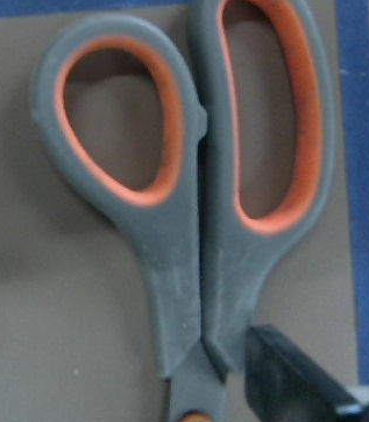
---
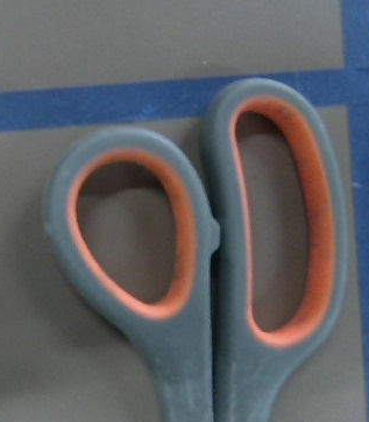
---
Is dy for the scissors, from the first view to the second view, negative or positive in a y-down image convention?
positive

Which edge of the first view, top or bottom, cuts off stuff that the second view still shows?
top

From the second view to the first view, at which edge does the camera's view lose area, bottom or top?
top

